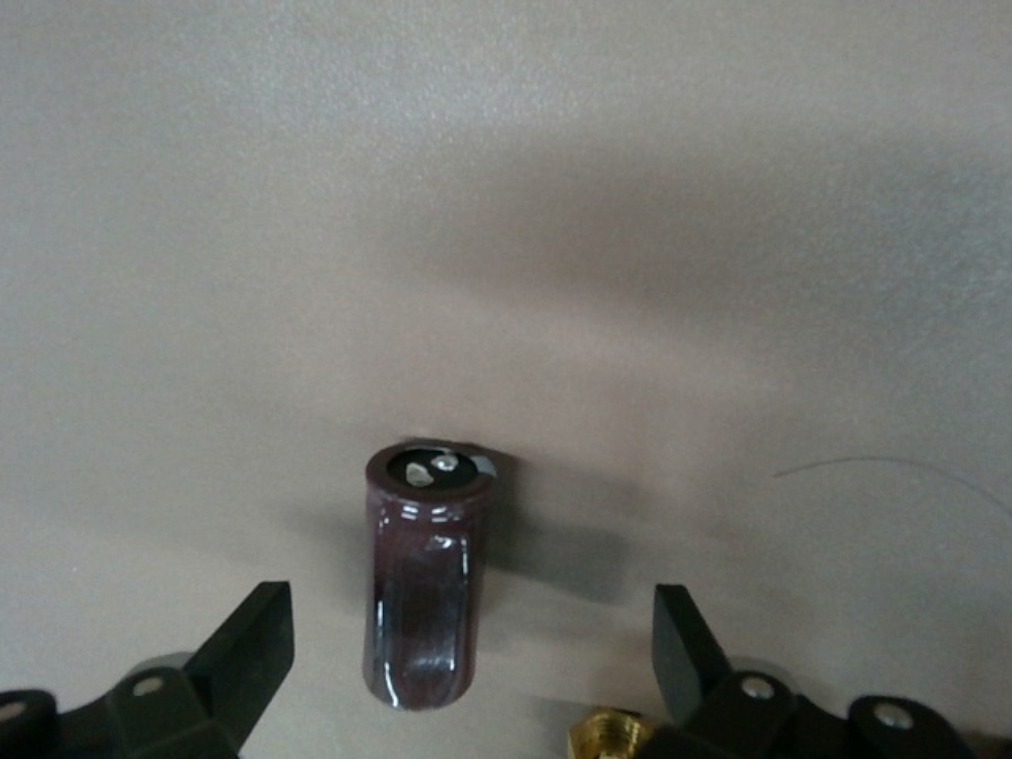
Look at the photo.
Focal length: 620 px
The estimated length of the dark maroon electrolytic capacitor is 0.066 m.
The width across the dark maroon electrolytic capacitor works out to 0.025 m.
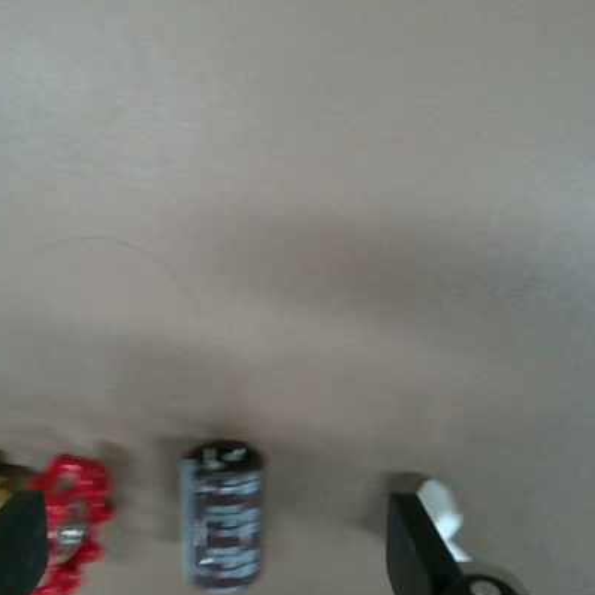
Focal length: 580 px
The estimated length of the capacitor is 0.053 m.
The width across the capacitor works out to 0.029 m.
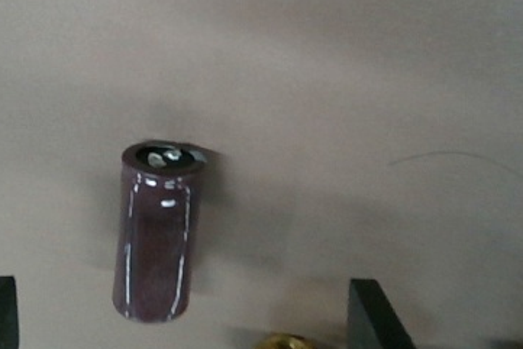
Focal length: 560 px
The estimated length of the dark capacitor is 0.066 m.
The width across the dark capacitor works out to 0.027 m.
